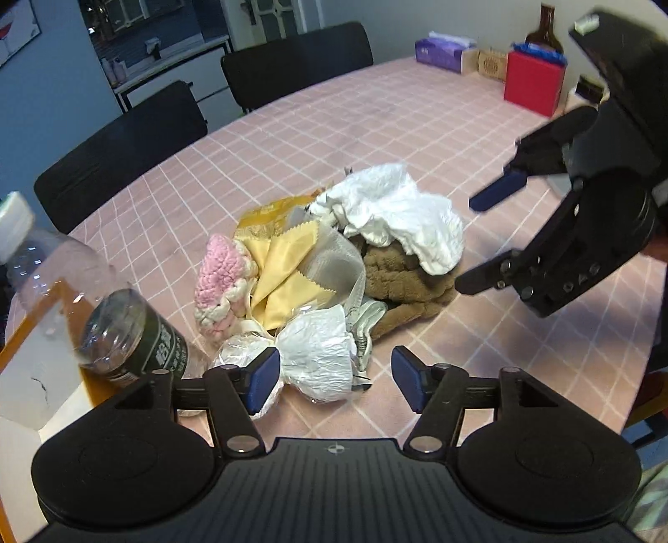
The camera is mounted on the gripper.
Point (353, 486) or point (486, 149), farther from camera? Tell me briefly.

Point (486, 149) is farther.

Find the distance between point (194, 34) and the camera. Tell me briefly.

It's roughly 151.1 centimeters from the lens.

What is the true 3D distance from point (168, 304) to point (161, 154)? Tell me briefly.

The distance is about 40.0 centimeters.

